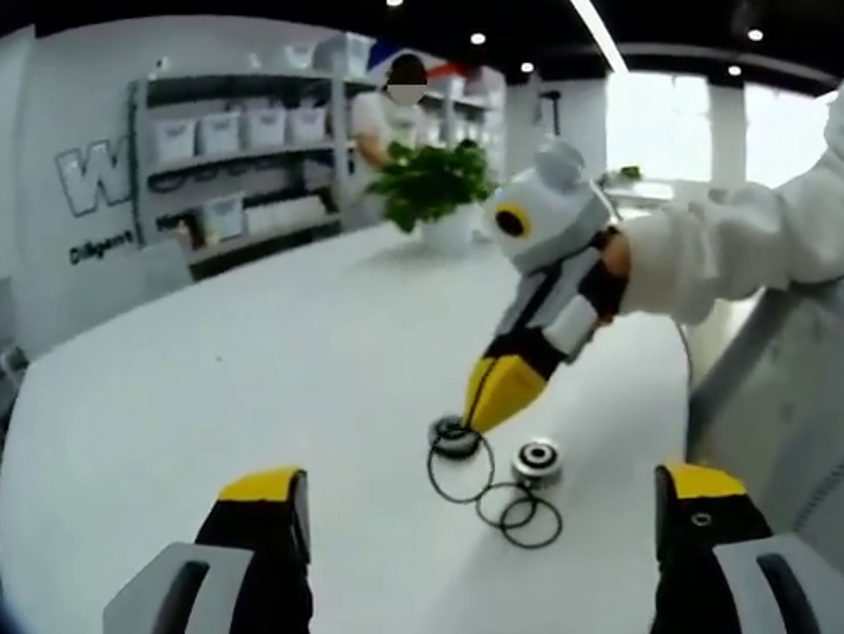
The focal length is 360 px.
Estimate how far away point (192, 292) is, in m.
0.766
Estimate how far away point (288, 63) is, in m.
1.758
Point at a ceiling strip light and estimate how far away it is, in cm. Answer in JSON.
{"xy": [587, 11], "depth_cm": 239.5}
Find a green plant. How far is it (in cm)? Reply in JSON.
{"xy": [431, 180], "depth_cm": 83.2}
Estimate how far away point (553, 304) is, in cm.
21.6
